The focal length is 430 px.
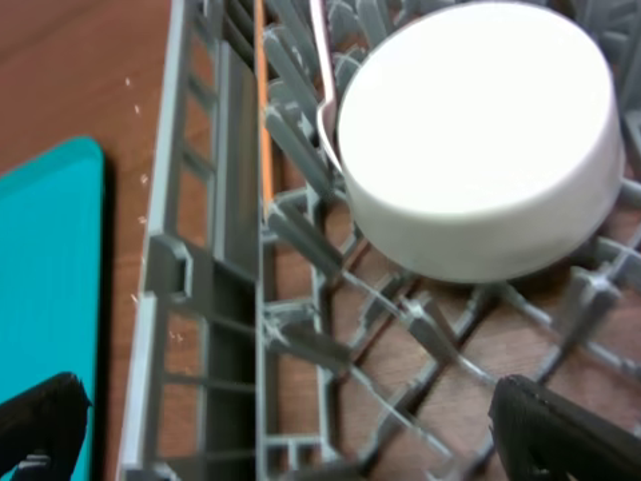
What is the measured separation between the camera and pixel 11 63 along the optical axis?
0.56 metres

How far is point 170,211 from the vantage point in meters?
0.20

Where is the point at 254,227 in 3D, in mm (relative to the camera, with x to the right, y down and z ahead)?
(-42, -8, 269)

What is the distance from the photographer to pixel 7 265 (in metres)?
0.39

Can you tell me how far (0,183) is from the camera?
1.408 feet

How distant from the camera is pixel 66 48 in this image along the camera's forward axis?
20.24 inches

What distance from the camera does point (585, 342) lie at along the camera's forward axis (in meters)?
0.20

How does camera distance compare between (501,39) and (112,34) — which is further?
(112,34)

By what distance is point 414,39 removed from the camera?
0.18 m

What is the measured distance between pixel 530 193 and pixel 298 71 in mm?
180

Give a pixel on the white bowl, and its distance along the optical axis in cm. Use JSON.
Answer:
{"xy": [480, 134], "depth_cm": 15.7}

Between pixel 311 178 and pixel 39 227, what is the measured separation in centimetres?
29.7

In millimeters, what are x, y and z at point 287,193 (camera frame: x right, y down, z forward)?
(-23, -33, 299)

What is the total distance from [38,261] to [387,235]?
0.34 m

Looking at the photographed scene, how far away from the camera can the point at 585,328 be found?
165 millimetres

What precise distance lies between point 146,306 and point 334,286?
0.11 m

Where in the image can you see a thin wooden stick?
[263, 134]

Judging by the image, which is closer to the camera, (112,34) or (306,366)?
(306,366)

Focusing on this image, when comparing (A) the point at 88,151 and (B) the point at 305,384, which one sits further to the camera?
(A) the point at 88,151
